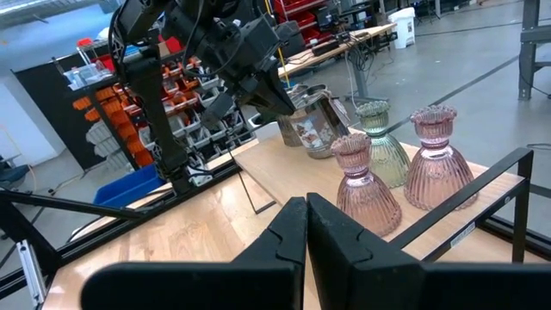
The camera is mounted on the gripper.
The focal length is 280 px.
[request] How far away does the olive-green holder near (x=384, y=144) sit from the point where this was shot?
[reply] It's about 0.333 m away.
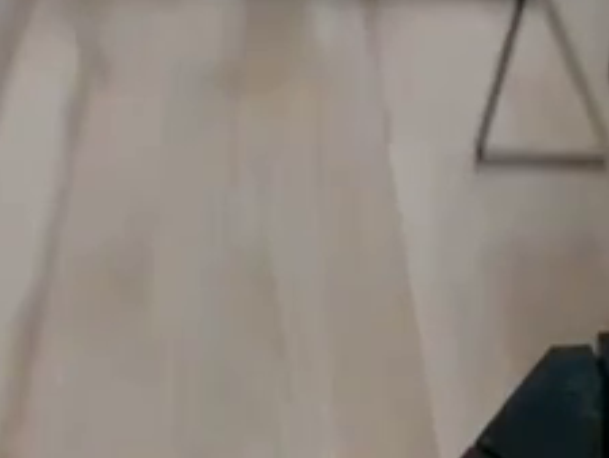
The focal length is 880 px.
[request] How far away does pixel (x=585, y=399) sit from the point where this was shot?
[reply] It's about 0.080 m away.
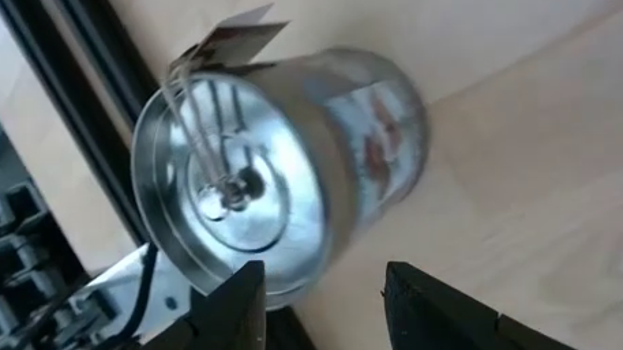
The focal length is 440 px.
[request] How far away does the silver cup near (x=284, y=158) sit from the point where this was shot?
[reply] It's about 0.124 m away.
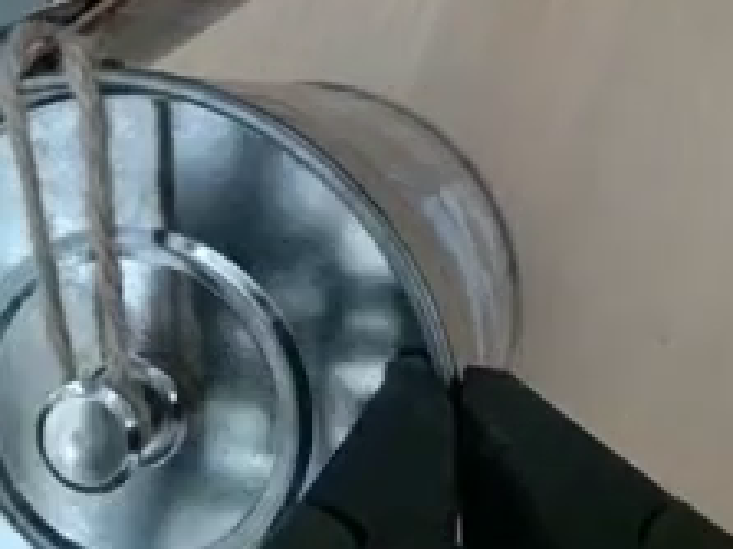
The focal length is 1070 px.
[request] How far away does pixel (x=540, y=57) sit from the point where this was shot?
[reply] It's about 0.215 m away.
